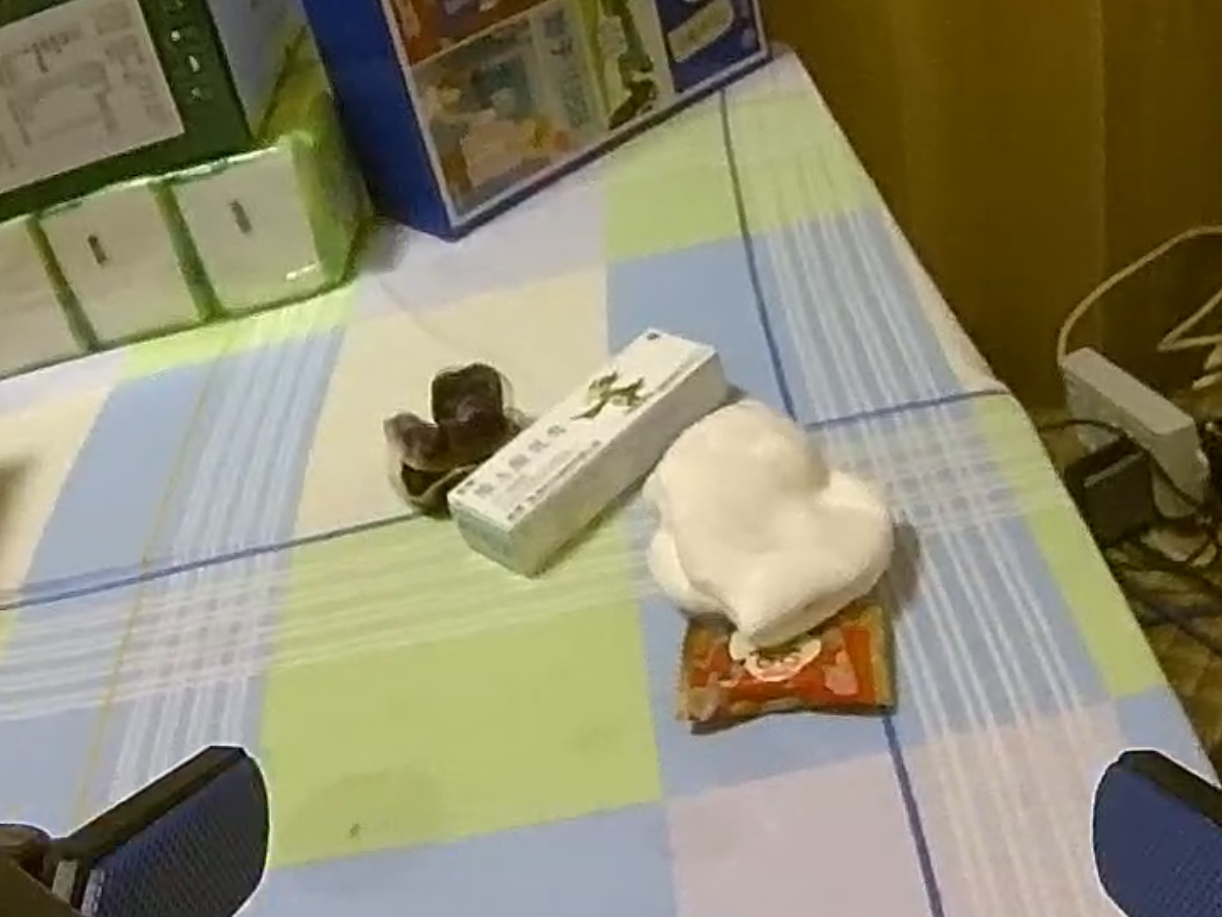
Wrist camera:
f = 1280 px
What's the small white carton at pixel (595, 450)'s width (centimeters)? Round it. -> About 5cm
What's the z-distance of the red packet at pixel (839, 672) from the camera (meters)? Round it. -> About 0.41m
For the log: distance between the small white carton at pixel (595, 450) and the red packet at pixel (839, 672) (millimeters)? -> About 148mm
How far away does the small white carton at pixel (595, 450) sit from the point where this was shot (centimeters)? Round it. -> About 51cm
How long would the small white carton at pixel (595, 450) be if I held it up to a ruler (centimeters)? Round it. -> About 13cm
